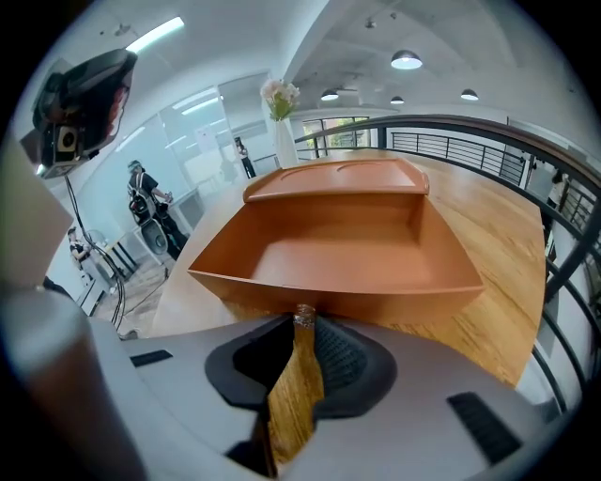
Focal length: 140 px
Relative to the camera, the small silver knob @ x=303, y=318 sits at a depth of 0.104 metres.
In this image, the depth of the spot at pixel x=246, y=241 is roughly 0.196 metres.
Relative to the camera, the spot at pixel x=219, y=214 sits at a depth of 0.406 metres.
From the lens, the spot at pixel x=315, y=268 is about 0.157 metres away.
Of the spot at pixel x=391, y=337 and the spot at pixel x=228, y=161, the one with the larger depth is the spot at pixel x=228, y=161.
